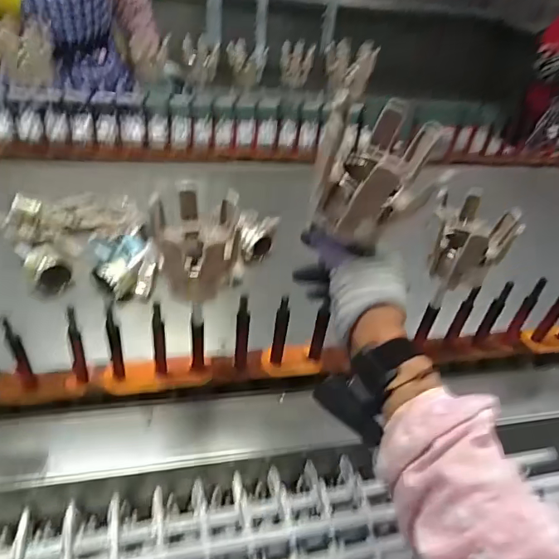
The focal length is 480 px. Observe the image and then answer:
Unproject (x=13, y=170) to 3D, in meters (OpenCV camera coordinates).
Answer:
(-0.593, -0.243, 1.061)

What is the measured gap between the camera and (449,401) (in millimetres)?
363

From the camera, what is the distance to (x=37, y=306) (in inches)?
28.64

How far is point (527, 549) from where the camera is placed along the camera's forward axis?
290mm

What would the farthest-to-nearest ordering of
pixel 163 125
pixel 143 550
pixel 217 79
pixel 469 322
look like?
pixel 217 79
pixel 163 125
pixel 469 322
pixel 143 550

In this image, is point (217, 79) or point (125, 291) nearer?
point (125, 291)

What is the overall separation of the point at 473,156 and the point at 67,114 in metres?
0.995

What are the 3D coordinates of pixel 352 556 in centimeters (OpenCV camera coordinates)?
(8.5, 32.6, 55.9)

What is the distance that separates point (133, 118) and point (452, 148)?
0.778 m

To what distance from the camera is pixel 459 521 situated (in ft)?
1.030

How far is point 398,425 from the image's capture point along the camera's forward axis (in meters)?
0.364

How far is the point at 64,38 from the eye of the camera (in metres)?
1.256

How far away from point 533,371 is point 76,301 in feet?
2.396

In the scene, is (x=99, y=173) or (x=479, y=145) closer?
(x=99, y=173)

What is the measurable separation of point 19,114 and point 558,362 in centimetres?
113.2

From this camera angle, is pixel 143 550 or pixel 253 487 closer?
pixel 143 550

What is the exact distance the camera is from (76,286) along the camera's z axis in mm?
747

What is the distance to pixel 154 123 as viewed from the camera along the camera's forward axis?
3.500 feet

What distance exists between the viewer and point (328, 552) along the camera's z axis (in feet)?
1.792

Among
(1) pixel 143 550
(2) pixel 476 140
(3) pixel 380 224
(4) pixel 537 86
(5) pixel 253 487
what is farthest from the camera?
(4) pixel 537 86

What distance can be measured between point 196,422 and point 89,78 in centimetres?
109.4

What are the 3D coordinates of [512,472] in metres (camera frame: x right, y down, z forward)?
(0.164, 0.136, 0.336)

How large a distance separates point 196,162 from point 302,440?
70.4 cm
